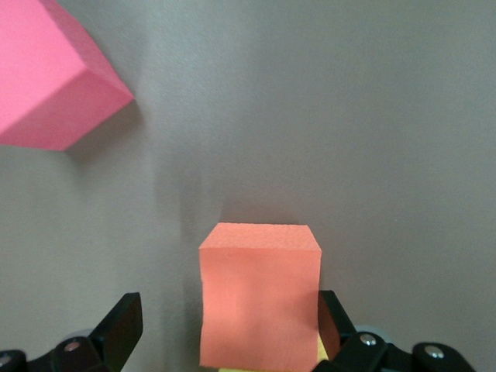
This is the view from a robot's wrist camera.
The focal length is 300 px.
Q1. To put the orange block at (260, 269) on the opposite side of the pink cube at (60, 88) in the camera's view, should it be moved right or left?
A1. left

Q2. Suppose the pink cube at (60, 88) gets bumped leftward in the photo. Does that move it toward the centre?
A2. no

